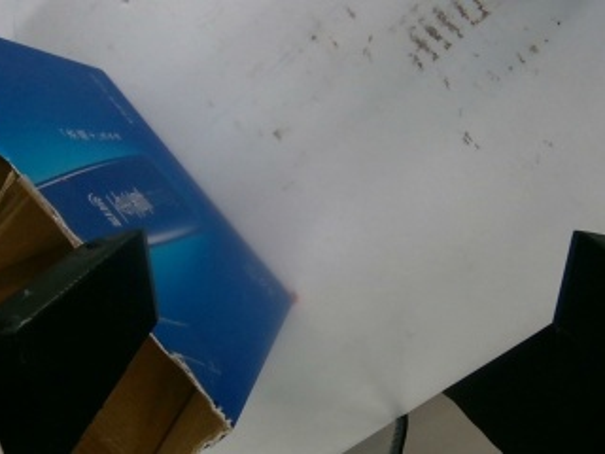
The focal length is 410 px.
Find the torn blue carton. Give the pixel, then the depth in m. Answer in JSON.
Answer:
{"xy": [140, 209], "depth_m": 0.244}

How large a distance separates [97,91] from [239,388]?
0.750 ft

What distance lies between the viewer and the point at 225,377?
0.693ft

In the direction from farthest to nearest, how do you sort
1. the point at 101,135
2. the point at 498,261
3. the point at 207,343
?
the point at 498,261 > the point at 101,135 > the point at 207,343

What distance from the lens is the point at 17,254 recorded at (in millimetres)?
251

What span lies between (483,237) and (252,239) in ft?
0.611

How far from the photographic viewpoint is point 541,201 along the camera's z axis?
0.308m

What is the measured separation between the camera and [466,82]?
297 mm

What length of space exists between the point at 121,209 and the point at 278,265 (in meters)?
0.150

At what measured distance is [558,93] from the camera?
0.290 metres

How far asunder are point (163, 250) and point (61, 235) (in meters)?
0.100

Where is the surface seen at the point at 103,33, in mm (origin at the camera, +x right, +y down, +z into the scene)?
(-157, -153, 326)

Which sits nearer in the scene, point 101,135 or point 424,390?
point 101,135

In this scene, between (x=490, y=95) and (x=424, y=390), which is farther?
(x=424, y=390)

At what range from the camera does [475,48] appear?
29.1 centimetres

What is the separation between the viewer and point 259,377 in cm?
37.4

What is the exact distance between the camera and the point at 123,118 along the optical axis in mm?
306

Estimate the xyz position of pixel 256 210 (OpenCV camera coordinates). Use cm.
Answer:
(-3.8, -1.3, 34.0)
